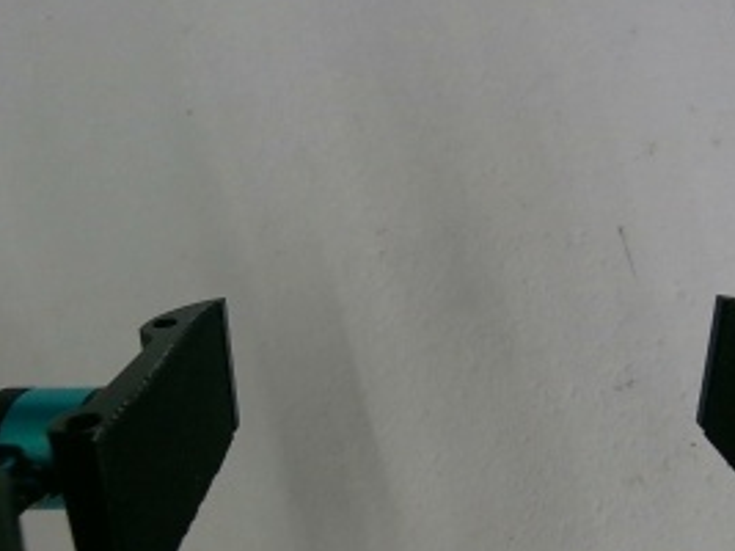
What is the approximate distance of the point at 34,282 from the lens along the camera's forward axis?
0.526 feet

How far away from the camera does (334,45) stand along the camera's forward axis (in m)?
0.173

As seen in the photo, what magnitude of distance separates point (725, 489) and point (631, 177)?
0.098m

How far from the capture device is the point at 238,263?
6.51 inches

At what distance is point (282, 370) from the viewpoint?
0.164 metres

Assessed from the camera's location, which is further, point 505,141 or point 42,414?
point 505,141

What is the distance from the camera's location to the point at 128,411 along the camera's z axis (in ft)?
0.224

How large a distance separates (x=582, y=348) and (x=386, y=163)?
3.08 inches

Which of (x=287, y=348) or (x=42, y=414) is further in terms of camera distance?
(x=287, y=348)

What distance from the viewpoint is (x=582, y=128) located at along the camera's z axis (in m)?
0.177

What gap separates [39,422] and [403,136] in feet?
0.410

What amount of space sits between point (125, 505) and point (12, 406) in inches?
0.86

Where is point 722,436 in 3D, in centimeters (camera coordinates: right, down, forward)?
(5.9, 2.7, 9.4)

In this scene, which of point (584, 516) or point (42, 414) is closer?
point (42, 414)

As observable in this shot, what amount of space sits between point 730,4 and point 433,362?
148 millimetres

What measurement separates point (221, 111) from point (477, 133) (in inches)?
2.86

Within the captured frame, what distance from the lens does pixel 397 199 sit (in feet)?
0.559

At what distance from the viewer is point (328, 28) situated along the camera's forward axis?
0.173 meters

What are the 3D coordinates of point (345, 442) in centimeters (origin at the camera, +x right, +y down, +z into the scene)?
(-0.6, 4.6, 16.3)

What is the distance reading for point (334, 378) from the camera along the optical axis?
16.5cm

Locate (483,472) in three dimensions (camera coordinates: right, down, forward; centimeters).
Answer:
(3.3, 5.6, 16.6)
